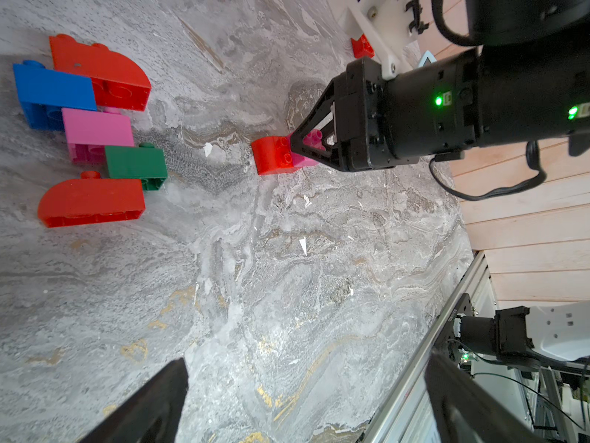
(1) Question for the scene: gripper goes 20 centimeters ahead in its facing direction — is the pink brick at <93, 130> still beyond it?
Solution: no
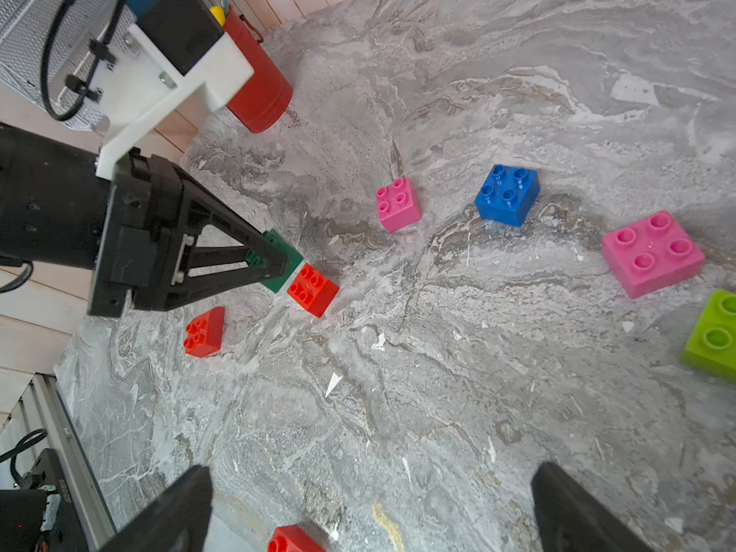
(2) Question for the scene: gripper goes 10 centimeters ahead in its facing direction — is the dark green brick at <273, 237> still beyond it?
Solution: yes
